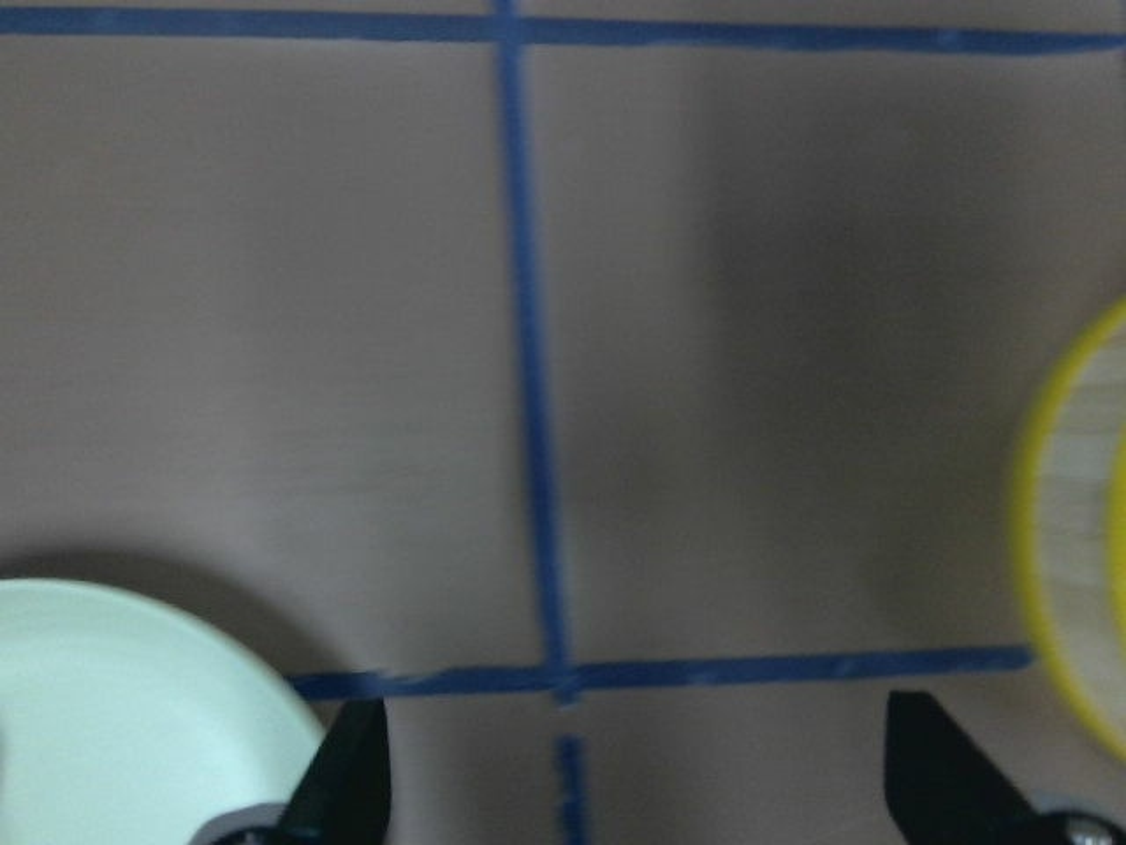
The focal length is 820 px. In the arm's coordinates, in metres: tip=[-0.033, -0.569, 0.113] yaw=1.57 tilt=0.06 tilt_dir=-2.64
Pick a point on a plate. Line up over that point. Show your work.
Plate: pixel (146, 729)
Where the gripper would land: (617, 567)
Offset right in the picture: about -0.160 m
Offset up in the picture: about -0.048 m
Picture right, in the arm's axes = (cos(yaw), sin(yaw)) = (cos(1.57), sin(1.57)) = (0.001, 1.000)
Picture up, in the arm's axes = (-sin(yaw), cos(yaw)) = (-1.000, 0.001)
Move = offset right * picture right + offset up * picture up = -0.160 * (0.001, 1.000) + (-0.048) * (-1.000, 0.001) = (0.048, -0.160) m
Target = tip + move = (-0.033, -0.569) + (0.048, -0.160) = (0.015, -0.729) m
Length of the move = sqrt(0.048^2 + (-0.160)^2) = 0.167 m
Lined up before the move (within 0.02 m)? 0.167 >= 0.02, so no
